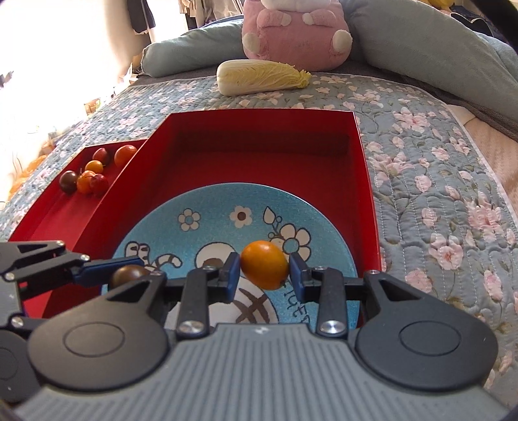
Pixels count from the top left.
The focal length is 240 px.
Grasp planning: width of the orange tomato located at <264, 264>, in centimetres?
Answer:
3.3
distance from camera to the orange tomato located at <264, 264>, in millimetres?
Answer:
141
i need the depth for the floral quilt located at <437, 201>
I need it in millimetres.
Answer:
220
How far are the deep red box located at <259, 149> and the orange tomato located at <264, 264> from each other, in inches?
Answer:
7.7
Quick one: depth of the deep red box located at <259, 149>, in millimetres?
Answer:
308
